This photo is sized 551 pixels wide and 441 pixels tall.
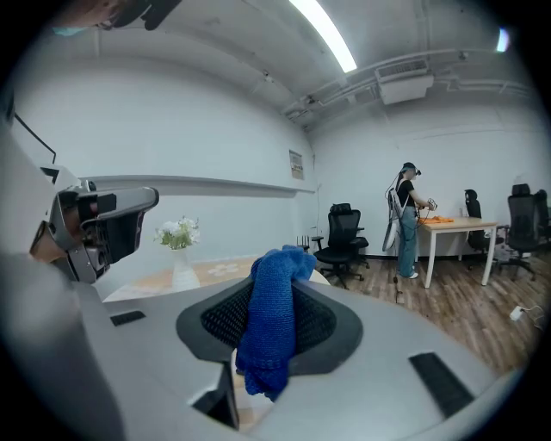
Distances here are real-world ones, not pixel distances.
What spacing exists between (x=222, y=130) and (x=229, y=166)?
1.574 ft

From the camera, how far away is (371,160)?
2003 millimetres

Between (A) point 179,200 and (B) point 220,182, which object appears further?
(B) point 220,182

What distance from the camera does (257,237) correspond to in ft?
5.941

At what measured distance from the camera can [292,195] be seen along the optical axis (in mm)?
2432

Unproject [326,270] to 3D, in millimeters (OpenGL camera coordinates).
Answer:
(813, -839, -1856)

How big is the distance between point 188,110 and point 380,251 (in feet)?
11.798

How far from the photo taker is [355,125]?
2.058 meters

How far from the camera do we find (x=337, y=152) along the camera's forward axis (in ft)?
7.965

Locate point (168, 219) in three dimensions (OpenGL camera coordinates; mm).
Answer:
(-1026, -30, -1051)

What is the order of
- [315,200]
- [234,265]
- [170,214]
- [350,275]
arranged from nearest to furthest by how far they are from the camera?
1. [234,265]
2. [170,214]
3. [350,275]
4. [315,200]

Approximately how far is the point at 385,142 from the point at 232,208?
112.94 inches

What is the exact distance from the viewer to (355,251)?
1.507 meters

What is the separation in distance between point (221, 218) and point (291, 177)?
4.544ft

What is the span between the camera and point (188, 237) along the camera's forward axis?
390 millimetres

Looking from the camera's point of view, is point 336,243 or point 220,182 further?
point 336,243

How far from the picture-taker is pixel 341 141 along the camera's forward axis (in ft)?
7.653
